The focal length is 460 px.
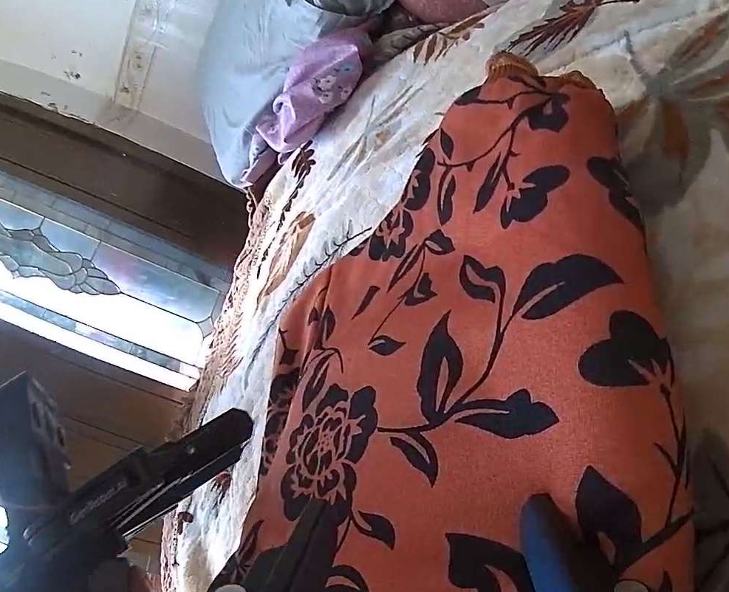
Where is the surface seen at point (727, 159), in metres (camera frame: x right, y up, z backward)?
(0.137, 0.063, -0.131)

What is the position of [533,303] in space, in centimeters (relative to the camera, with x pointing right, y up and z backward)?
(4.8, -0.1, -12.3)

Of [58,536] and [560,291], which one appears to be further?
[58,536]

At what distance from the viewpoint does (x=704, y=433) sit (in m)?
0.10

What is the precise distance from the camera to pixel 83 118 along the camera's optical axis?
1066mm

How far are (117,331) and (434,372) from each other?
1.07 metres

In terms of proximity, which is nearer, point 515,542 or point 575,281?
point 515,542

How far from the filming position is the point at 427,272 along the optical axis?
184 millimetres

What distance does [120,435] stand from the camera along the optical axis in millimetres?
936

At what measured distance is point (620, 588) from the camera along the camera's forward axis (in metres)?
0.06

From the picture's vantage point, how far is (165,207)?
1.16 meters

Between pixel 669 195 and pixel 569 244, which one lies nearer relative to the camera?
pixel 569 244

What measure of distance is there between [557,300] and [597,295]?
0.47 inches

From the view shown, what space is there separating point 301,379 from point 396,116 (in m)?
0.34

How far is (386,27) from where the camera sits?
0.56m

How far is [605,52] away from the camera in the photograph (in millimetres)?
224

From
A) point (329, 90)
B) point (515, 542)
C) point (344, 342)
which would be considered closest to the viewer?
point (515, 542)

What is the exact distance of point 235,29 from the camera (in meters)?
0.73

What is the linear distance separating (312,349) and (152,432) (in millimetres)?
917

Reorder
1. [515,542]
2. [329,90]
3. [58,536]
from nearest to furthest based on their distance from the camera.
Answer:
[515,542]
[58,536]
[329,90]

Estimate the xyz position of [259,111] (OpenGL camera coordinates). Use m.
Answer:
(-0.184, 0.320, -0.720)

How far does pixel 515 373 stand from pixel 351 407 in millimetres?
89

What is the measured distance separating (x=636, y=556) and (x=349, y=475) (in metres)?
0.12
